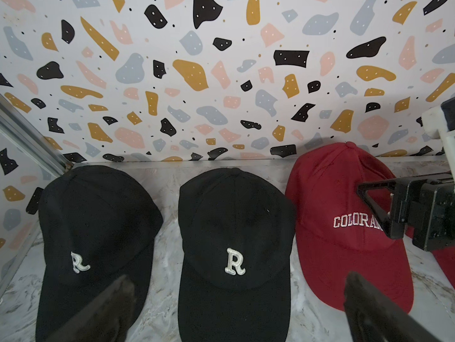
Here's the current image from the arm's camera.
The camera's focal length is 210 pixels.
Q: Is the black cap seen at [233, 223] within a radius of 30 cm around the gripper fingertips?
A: Yes.
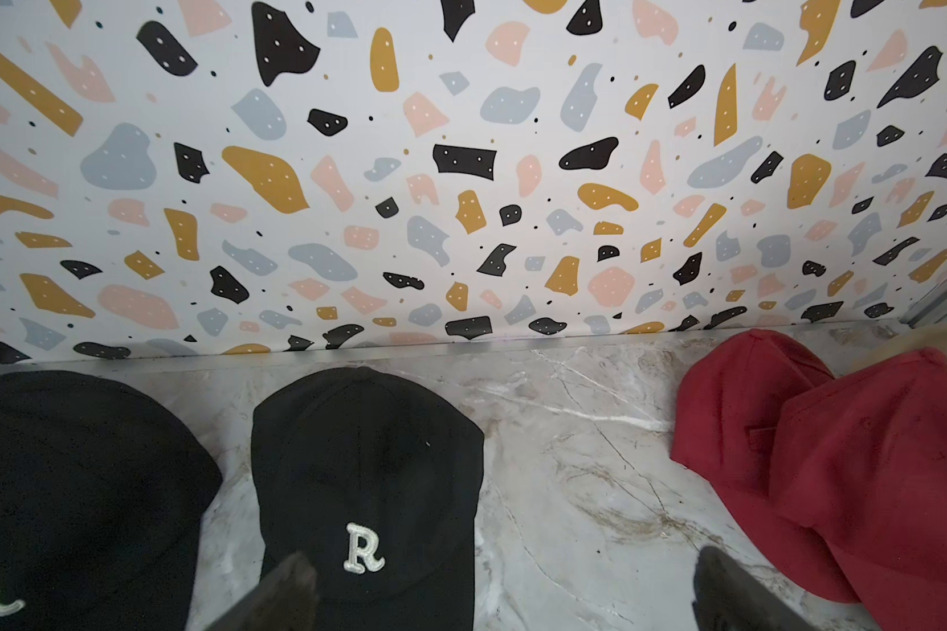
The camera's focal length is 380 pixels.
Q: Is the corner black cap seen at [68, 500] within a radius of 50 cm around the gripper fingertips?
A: Yes.
